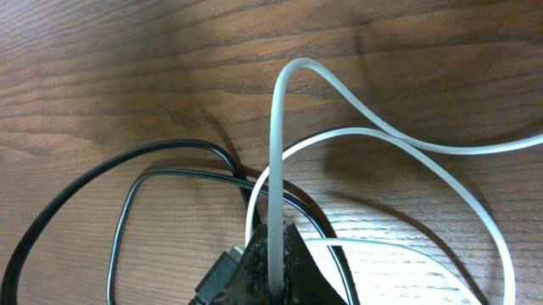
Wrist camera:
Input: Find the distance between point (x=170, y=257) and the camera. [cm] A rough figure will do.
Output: 18 centimetres
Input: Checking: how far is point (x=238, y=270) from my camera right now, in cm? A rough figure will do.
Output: 7 centimetres
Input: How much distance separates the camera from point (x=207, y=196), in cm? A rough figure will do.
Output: 17 centimetres
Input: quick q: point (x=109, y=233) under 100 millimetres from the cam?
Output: nope
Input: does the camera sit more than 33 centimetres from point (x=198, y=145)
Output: nope
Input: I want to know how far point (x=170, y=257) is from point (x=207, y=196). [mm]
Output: 54 millimetres
